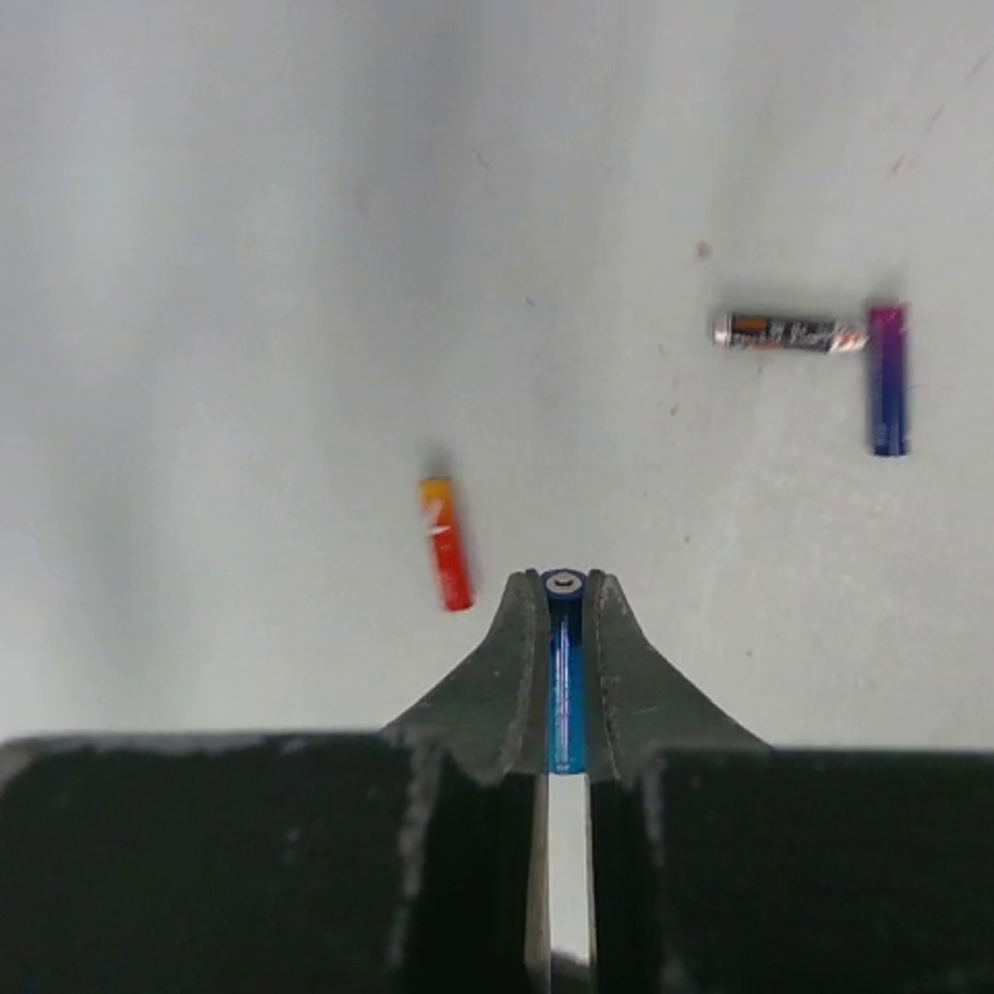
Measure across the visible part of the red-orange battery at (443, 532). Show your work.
True span ≈ 4.2 cm
Opposite edges: (434, 480), (458, 610)
Apparent span = sqrt((458 - 434)^2 + (610 - 480)^2) = 132 px
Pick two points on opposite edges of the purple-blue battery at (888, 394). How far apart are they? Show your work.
True span ≈ 4.2 cm
Opposite edges: (887, 305), (889, 456)
Apparent span = sqrt((889 - 887)^2 + (456 - 305)^2) = 151 px
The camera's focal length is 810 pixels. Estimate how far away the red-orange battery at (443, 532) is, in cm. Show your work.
Depth = focal length * true span / apparent span = 810 * 4.2 / 132 = 25.8 cm
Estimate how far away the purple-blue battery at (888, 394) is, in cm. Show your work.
Depth = focal length * true span / apparent span = 810 * 4.2 / 151 = 22.5 cm
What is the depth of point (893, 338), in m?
0.224
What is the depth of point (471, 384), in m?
0.250
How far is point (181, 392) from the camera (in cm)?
26.2
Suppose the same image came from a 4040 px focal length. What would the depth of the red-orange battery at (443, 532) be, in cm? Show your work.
Depth = focal length * true span / apparent span = 4040 * 4.2 / 132 = 128.5 cm
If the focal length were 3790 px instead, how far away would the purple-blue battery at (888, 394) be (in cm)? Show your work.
Depth = focal length * true span / apparent span = 3790 * 4.2 / 151 = 105.4 cm
